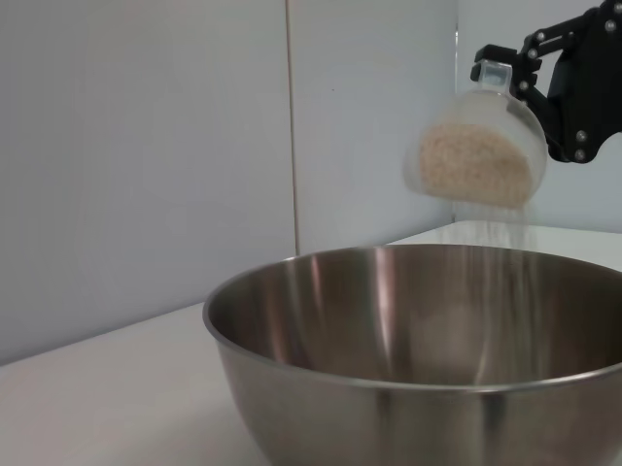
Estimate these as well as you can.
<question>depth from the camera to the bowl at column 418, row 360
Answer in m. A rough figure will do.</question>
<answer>Close to 0.38 m.</answer>
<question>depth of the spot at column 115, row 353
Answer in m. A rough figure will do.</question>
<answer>Close to 0.47 m.</answer>
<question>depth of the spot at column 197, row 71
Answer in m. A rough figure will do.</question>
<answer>Close to 0.57 m.</answer>
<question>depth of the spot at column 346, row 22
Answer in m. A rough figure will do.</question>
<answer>Close to 0.72 m.</answer>
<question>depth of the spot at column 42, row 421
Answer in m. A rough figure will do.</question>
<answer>Close to 0.37 m.</answer>
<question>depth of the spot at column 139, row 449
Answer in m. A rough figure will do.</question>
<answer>Close to 0.33 m.</answer>
